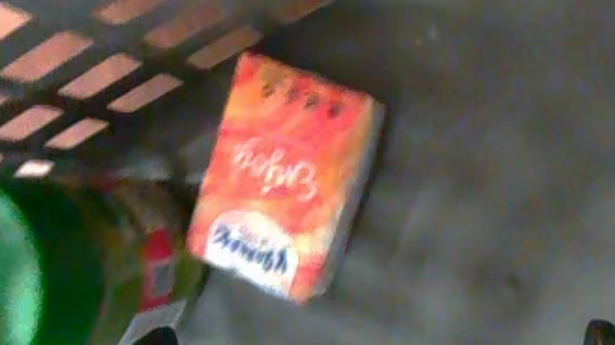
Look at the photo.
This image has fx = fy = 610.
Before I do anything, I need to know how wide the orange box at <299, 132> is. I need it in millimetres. 53mm
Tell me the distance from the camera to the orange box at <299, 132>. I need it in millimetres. 205mm
